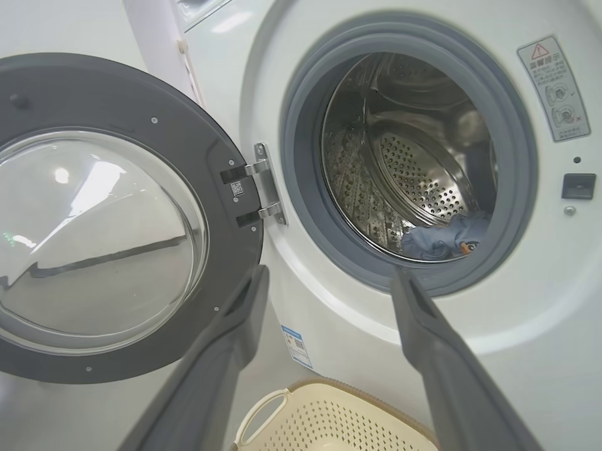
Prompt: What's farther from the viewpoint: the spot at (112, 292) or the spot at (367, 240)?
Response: spot at (367, 240)

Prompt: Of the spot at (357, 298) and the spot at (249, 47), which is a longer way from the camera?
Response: spot at (357, 298)

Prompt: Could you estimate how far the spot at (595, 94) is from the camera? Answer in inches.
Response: 8.5

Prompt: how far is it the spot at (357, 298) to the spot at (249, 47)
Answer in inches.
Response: 15.5

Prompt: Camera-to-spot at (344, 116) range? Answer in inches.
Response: 27.7

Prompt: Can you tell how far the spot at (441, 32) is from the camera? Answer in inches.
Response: 10.8

